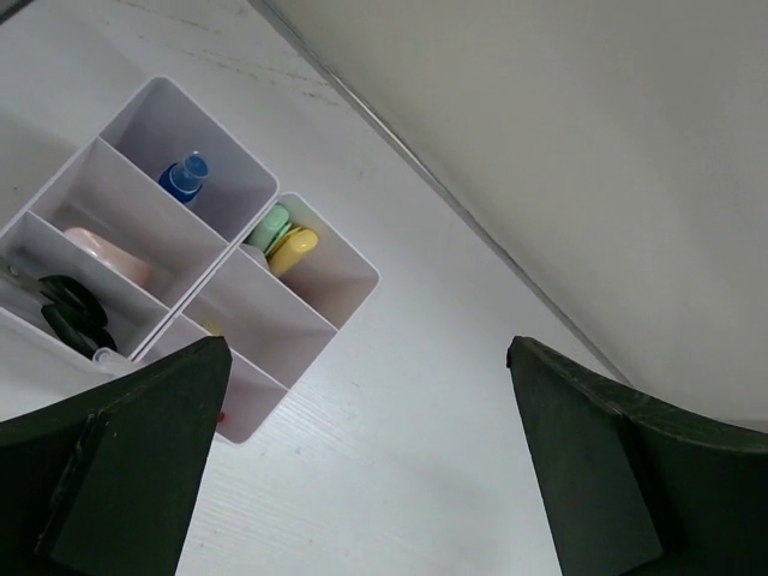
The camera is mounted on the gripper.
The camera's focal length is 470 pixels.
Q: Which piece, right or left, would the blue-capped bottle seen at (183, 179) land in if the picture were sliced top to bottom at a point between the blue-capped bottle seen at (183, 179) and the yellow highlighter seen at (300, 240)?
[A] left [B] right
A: [A] left
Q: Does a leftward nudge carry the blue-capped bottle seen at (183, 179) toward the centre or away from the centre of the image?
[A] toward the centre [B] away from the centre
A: [B] away from the centre
